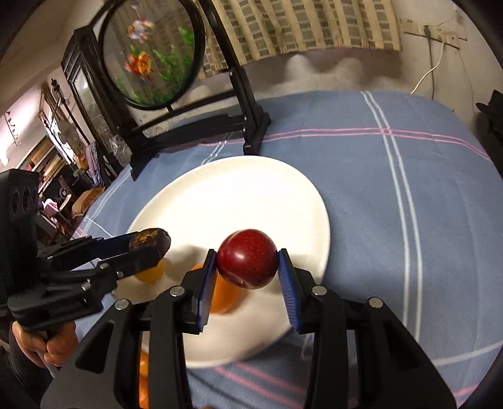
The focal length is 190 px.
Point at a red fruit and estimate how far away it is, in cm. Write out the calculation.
Position in the image: (247, 259)
Edges: (220, 245), (276, 271)
Span in the image = sqrt((276 - 220)^2 + (271 - 245)^2) = 62 px
Actual span ≈ 3.6 cm
Distance from the camera = focal length * actual span / span in the image = 190 * 3.6 / 62 = 11.0 cm
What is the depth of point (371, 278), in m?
0.126
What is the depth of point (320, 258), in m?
0.131
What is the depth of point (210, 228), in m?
0.227
